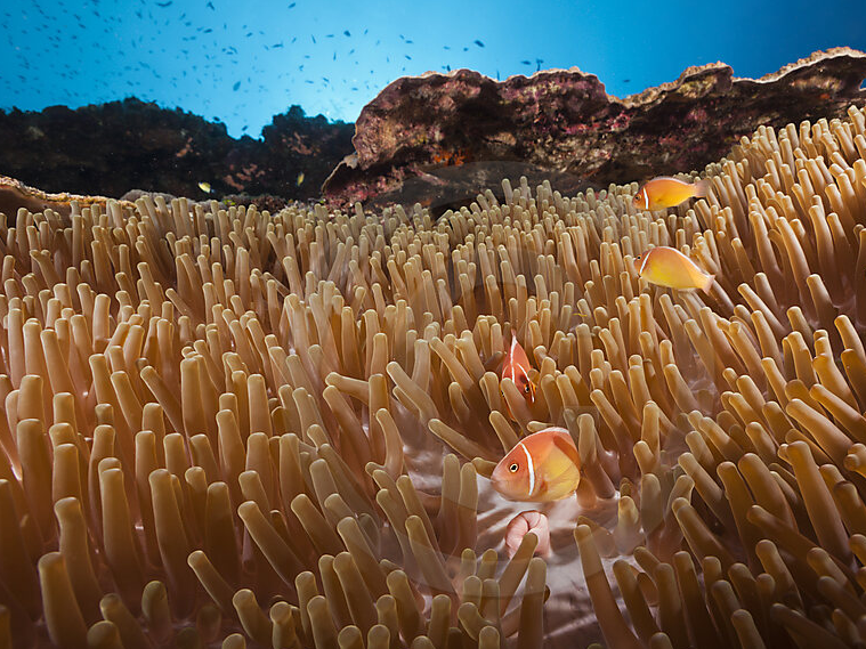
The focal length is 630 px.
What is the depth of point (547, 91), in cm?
146.3
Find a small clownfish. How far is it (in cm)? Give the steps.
Position in the image: (540, 468)
Edge pixels: (496, 488), (576, 451)
Size in the image = √((576 − 496)² + (488 − 451)²) = 88 px
Actual size ≈ 5.9 cm
Distance from the camera = focal length × actual size / size in the image = 630 × 5.9 / 88 = 42.2 cm
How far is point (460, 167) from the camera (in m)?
1.500
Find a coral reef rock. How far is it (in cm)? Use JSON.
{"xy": [575, 126], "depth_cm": 151.9}
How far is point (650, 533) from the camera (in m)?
0.428
